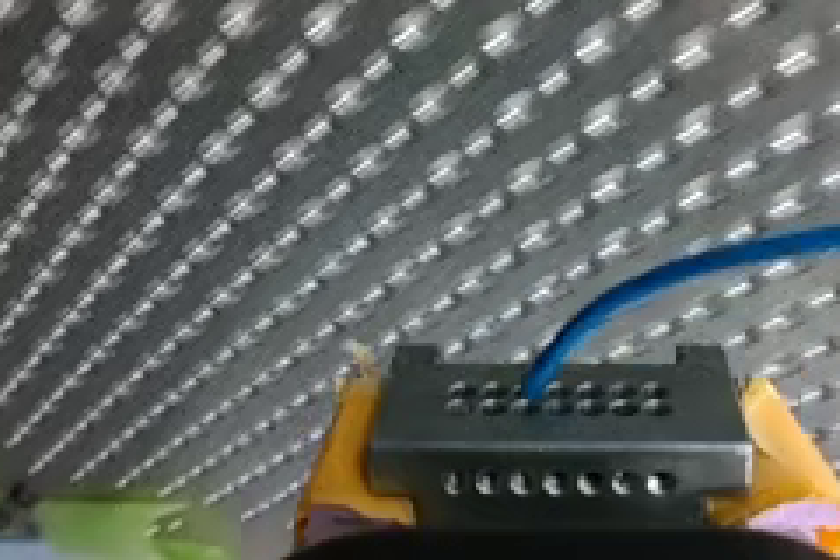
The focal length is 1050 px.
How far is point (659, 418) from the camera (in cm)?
11.5
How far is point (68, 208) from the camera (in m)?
0.299
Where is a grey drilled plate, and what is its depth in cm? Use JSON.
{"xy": [271, 89], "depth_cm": 24.5}
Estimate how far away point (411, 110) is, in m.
0.240
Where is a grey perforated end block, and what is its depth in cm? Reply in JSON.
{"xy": [610, 456], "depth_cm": 11.0}
